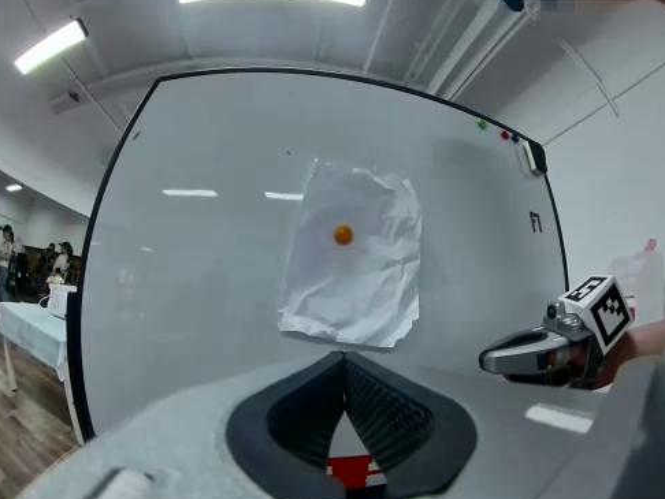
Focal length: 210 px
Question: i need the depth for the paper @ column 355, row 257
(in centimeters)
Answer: Somewhere near 33.3 cm.

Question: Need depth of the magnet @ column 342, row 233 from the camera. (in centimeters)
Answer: It's 33.6 cm away.

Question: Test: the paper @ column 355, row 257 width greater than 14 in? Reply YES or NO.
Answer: NO.

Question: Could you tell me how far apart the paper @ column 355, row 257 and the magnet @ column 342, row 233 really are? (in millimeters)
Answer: I'd say 45 mm.

